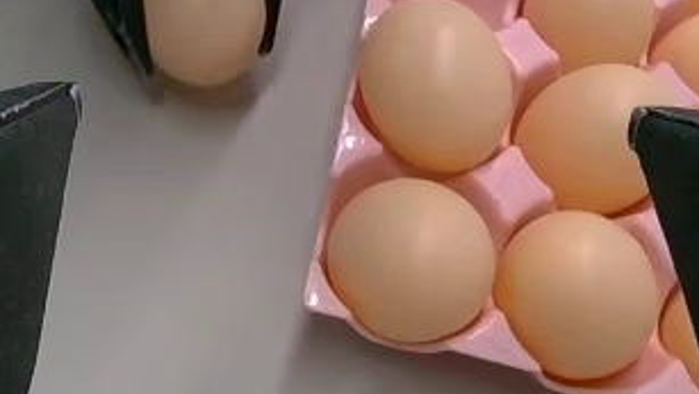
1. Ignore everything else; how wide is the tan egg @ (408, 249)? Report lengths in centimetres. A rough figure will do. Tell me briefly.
The tan egg @ (408, 249) has a width of 4 centimetres.
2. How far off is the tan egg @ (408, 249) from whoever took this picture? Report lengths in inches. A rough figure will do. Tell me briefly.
Relative to the camera, the tan egg @ (408, 249) sits at a depth of 8 inches.
